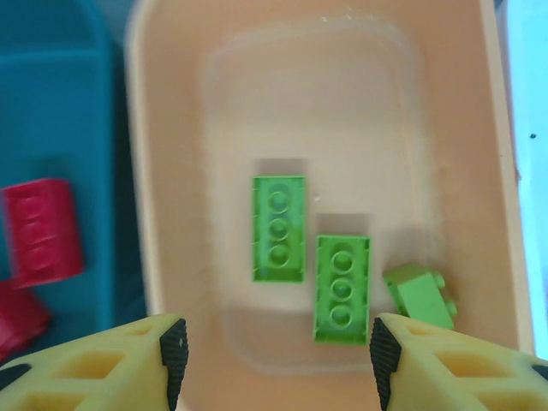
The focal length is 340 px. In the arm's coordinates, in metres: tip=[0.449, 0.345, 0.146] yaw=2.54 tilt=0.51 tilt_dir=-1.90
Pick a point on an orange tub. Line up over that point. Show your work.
Orange tub: at (170, 128)
Spot straight below the gripper: (304, 268)
Error right in the picture ~ -0.069 m
Error up in the picture ~ 0.079 m
Picture right, in the arm's axes = (cos(yaw), sin(yaw)) = (cos(2.54), sin(2.54)) = (-0.824, 0.566)
Picture up, in the arm's axes = (-sin(yaw), cos(yaw)) = (-0.566, -0.824)
Move = error right * picture right + error up * picture up = -0.069 * (-0.824, 0.566) + 0.079 * (-0.566, -0.824) = (0.012, -0.104) m
Target = tip + move = (0.449, 0.345) + (0.012, -0.104) = (0.461, 0.241) m
Distance to move = sqrt(0.012**2 + (-0.104)**2) = 0.105 m
Lined up to begin with (within 0.02 m)? 0.105 >= 0.02, so no
